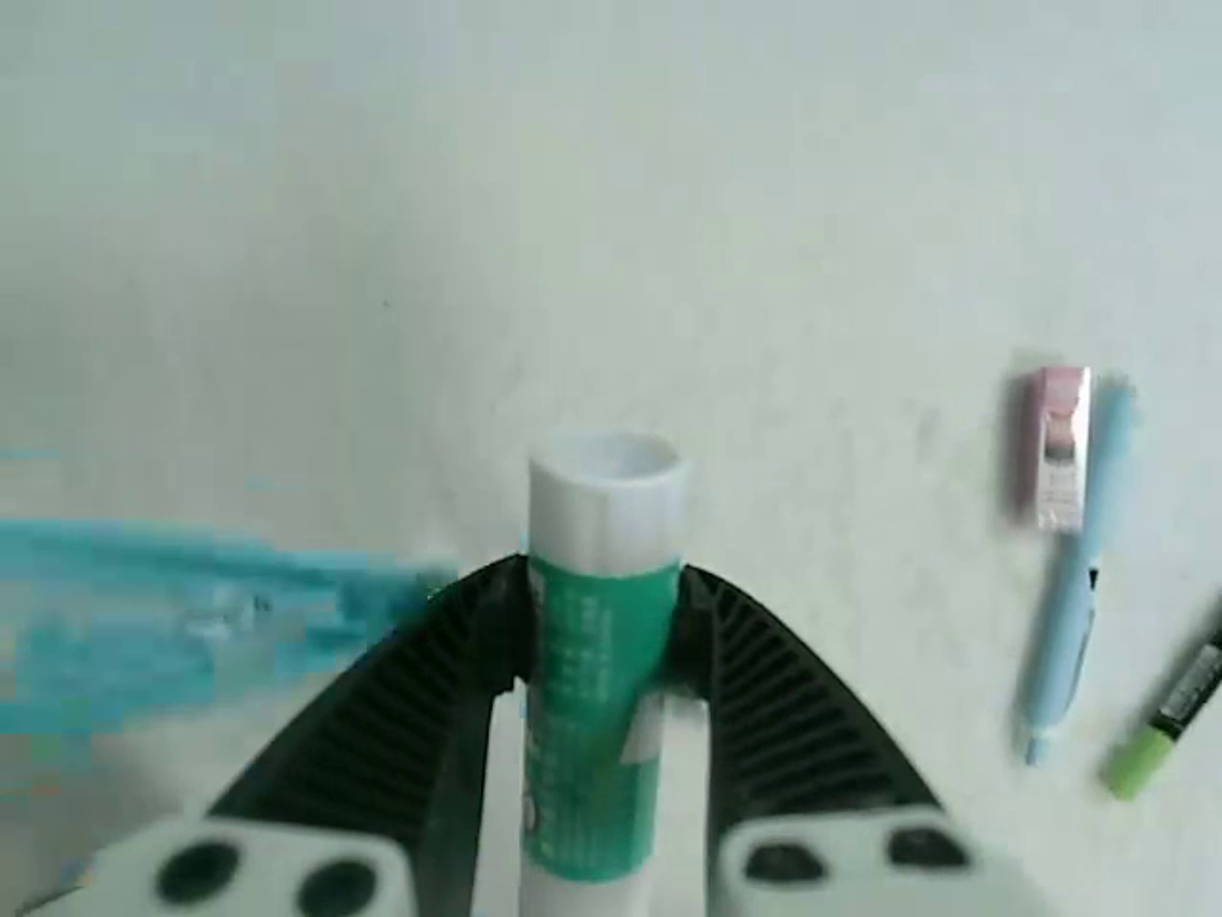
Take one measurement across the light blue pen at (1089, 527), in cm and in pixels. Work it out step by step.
Physical size ≈ 13.7 cm
Opposite edges: (1035, 764), (1123, 382)
Apparent size = √((1123 - 1035)² + (764 - 382)²) = 392 px
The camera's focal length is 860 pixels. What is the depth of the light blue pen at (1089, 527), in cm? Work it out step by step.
Depth = focal length · physical size / apparent size = 860 · 13.7 / 392 = 30.1 cm
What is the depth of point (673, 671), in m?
0.13
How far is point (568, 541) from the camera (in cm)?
12.1
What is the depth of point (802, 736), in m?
0.09
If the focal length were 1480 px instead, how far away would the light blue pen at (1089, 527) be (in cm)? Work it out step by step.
Depth = focal length · physical size / apparent size = 1480 · 13.7 / 392 = 51.7 cm
